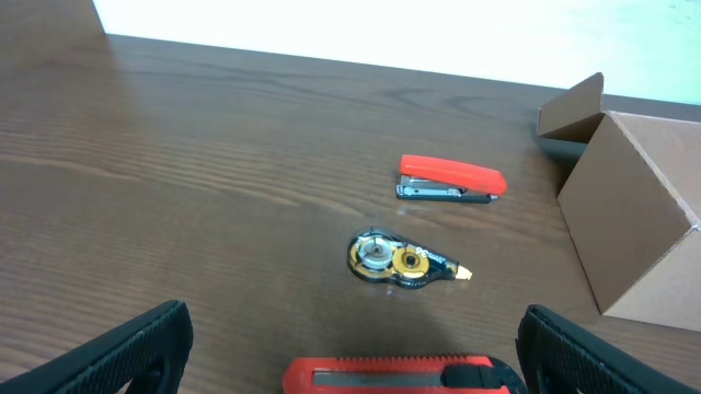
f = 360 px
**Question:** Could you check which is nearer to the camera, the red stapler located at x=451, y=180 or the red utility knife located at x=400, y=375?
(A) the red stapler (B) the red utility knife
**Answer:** B

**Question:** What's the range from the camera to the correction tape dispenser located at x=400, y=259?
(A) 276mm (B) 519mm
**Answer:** A

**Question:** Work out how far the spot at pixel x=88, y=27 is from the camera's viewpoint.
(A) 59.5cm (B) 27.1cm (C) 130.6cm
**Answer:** A

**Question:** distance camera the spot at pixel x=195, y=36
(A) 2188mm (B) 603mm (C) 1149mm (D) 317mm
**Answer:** B

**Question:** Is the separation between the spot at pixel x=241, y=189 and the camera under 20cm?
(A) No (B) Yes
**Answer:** A

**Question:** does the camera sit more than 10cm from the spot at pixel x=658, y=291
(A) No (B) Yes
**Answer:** B

